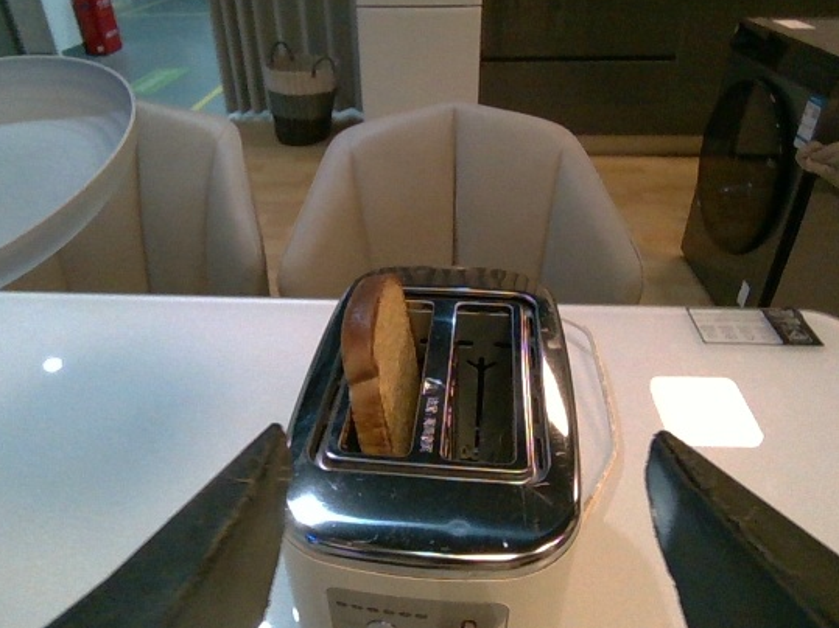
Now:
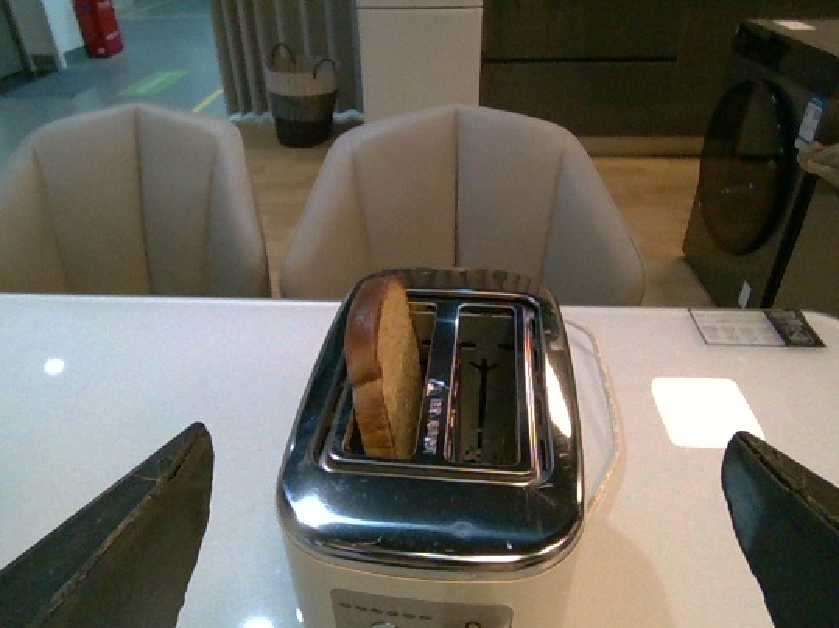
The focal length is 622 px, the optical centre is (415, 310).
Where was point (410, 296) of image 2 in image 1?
[407, 294]
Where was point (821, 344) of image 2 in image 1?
[819, 343]
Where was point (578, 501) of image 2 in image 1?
[574, 499]
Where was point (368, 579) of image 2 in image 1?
[364, 577]
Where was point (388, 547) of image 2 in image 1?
[384, 546]
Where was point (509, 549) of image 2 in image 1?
[505, 547]
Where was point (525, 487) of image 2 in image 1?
[521, 485]
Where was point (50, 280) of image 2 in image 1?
[48, 278]
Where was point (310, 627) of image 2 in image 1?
[307, 626]
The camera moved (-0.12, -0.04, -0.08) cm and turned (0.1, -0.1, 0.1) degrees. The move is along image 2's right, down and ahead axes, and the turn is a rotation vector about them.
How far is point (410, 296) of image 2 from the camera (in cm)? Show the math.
Match in image 1: (407, 294)
Lens distortion: small
Corrected for the turn = (407, 294) rotated by (-0.1, 0.1, -0.1) degrees = (408, 295)
Shift in x = 408 - 410 = -2 px, too small to triangulate
Depth ≈ 43.7 cm
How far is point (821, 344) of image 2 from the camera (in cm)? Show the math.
Match in image 1: (819, 343)
Lens distortion: small
Corrected for the turn = (819, 343) rotated by (-0.1, 0.1, -0.1) degrees = (821, 343)
Shift in y = 343 - 344 = -1 px, too small to triangulate
Depth ≈ 69.9 cm
